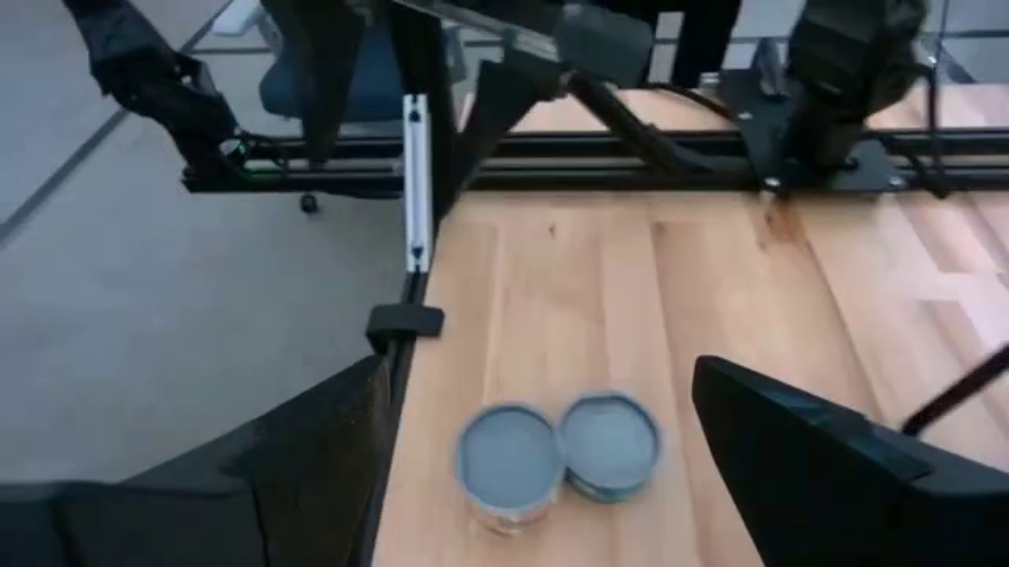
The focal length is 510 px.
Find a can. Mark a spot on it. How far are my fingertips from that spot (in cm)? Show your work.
Where the fingertips would meet: pixel (549, 373), depth: about 10.9 cm
Can: pixel (510, 454), depth: about 29.6 cm
Ahead = object depth - fingertip depth = 29.6 - 10.9 = 18.7 cm
Right of the fingertips: about -0.5 cm
Down from the fingertips: about 7.9 cm
Total distance = sqrt(ahead^2 + right^2 + down^2) = sqrt(18.7^2 + (-0.5)^2 + 7.9^2) = 20.3 cm
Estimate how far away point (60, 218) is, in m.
1.806
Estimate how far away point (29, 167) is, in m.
2.031
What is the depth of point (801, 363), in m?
0.374
